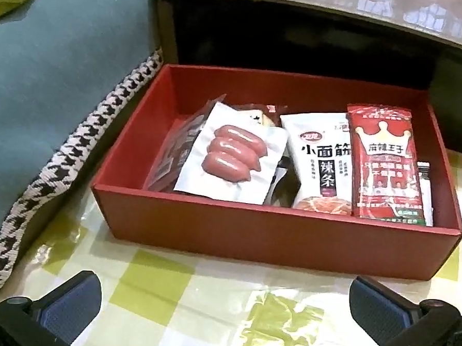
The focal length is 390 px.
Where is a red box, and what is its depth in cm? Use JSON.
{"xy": [347, 245], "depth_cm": 27.5}
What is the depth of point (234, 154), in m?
0.304
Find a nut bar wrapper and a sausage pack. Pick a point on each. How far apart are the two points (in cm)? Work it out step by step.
Nut bar wrapper: at (384, 163), depth ~ 30.5 cm
Sausage pack: at (235, 154), depth ~ 30.4 cm
Gap across the image ~ 12.5 cm
Depth gap = 30.5 - 30.4 = 0.1 cm
Distance = sqrt(gap across the image**2 + depth gap**2) = sqrt(12.5**2 + 0.1**2) = 12.5 cm
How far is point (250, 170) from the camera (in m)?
0.305
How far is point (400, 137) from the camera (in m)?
0.314
